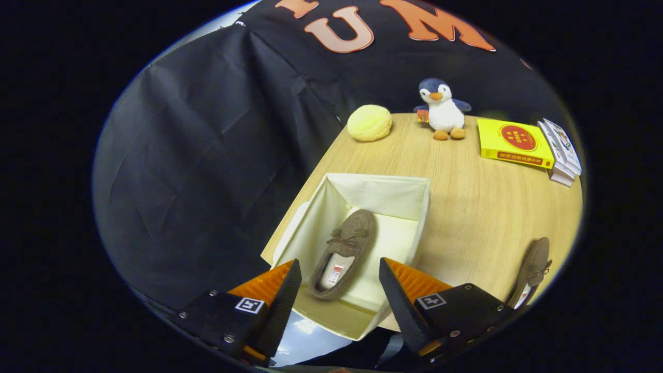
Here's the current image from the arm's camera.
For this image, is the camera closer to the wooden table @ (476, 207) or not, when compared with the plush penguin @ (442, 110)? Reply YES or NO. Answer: YES
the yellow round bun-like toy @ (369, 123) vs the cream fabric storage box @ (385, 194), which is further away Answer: the yellow round bun-like toy
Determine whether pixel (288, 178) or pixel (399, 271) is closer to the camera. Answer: pixel (399, 271)
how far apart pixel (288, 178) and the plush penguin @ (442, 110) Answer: around 0.90 m
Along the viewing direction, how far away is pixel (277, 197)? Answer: around 0.96 m
